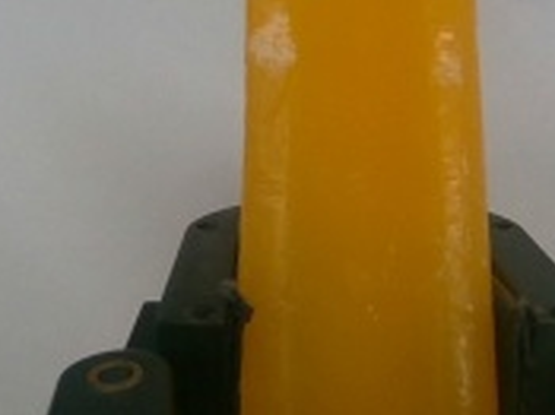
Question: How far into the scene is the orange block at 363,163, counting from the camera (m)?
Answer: 0.083 m

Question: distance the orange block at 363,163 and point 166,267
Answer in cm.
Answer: 13.0 cm

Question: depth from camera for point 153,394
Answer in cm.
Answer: 6.8 cm

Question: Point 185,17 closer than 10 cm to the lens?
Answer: nope

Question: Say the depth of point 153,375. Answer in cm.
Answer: 7.2 cm

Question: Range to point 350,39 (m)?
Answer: 0.086 m

